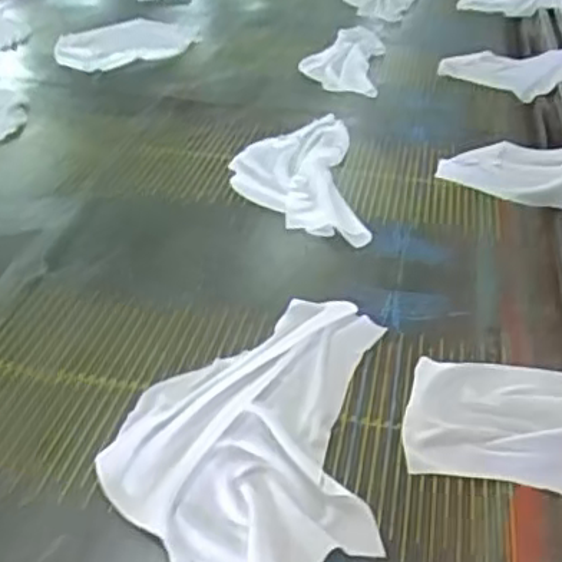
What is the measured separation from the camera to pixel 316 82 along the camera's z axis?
4.500 ft

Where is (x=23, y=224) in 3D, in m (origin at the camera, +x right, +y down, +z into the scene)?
(-0.290, -0.064, 0.914)

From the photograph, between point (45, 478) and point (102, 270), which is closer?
point (45, 478)

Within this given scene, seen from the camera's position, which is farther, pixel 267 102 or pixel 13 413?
pixel 267 102

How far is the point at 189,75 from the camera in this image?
131.0cm

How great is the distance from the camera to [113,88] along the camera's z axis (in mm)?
1305

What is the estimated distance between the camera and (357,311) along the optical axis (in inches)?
31.66

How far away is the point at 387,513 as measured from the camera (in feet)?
1.951

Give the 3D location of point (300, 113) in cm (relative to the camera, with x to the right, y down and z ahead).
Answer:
(3.0, -25.7, 123.6)

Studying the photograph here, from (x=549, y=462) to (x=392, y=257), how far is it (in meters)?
0.346

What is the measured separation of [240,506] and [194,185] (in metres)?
0.534

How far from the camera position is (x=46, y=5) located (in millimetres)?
1752

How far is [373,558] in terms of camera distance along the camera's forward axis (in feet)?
1.852

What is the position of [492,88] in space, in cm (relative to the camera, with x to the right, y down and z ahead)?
(38.1, -34.7, 143.8)

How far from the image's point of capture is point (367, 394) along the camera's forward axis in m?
0.713

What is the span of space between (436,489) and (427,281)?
1.152 feet

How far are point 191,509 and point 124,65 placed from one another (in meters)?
0.922

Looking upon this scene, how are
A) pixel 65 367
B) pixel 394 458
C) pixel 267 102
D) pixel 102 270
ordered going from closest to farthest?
pixel 394 458, pixel 65 367, pixel 102 270, pixel 267 102

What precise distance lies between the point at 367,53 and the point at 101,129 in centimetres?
60.6

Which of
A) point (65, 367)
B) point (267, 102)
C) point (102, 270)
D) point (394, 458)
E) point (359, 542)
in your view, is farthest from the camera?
point (267, 102)

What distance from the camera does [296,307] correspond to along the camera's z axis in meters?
0.796

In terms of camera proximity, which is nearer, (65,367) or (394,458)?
(394,458)

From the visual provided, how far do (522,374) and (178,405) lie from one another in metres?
0.316
